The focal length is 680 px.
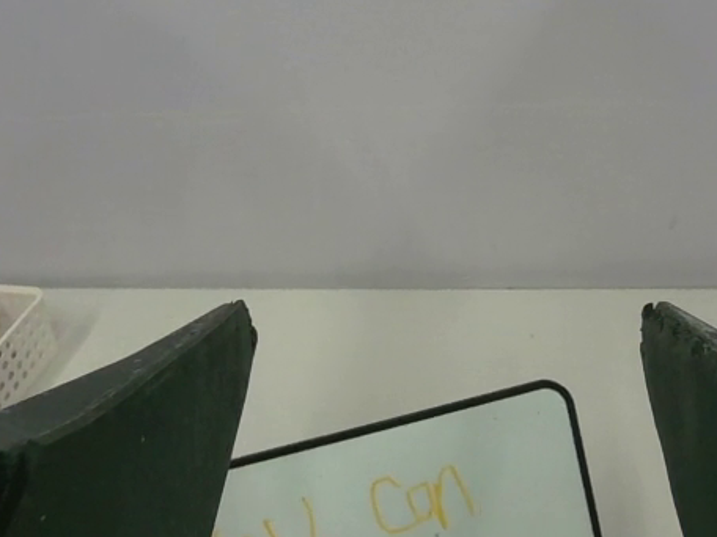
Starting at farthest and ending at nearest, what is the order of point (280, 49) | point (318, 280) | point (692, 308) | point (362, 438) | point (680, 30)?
point (318, 280)
point (692, 308)
point (280, 49)
point (680, 30)
point (362, 438)

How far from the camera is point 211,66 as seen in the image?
712 millimetres

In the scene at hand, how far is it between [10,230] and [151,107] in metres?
0.277

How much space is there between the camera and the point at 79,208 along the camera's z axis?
855 mm

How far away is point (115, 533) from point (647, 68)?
671 mm

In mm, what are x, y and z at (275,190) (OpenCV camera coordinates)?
(-91, -90, 797)

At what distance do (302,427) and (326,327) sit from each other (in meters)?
0.143

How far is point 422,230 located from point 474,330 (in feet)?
0.435

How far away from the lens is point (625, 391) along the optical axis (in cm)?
67.4

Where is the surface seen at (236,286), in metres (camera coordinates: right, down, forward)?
(-0.151, 0.022, 0.899)

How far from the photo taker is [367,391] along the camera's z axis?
725mm

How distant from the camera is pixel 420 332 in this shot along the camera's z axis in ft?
2.566

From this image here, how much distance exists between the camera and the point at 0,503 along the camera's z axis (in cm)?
7.4

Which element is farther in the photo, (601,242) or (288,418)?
(601,242)

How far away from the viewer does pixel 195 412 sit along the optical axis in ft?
0.398

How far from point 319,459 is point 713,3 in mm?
533

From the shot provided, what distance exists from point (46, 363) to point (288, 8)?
1.576ft

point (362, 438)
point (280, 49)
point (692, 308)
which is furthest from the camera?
point (692, 308)

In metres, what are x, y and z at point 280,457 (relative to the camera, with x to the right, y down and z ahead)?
(-0.047, 0.119, 0.445)

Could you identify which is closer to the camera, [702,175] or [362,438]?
[362,438]

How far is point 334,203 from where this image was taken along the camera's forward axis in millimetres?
796

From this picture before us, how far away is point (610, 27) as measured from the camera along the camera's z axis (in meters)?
0.619
